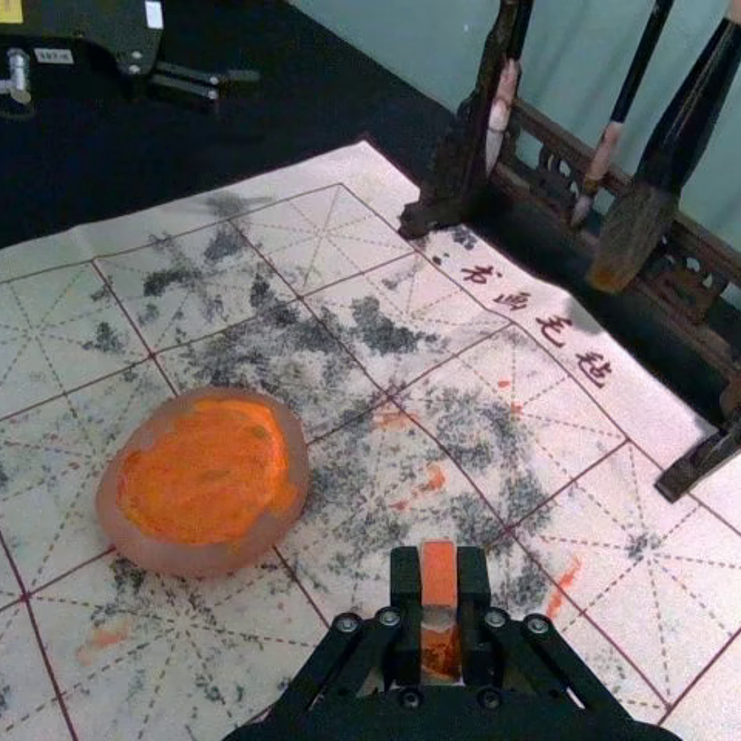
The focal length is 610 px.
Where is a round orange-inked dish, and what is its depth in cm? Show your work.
Location: (201, 493)
Endpoints: (133, 559), (285, 408)
Size in the image = sqrt((285 - 133)**2 + (559 - 408)**2) = 214 px
Real size ~ 10.0 cm
Depth = focal length * real size / size in the image = 610 * 10.0 / 214 = 28.5 cm
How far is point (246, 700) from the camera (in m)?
0.240
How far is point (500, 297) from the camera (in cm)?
41.3
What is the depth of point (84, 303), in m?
0.369
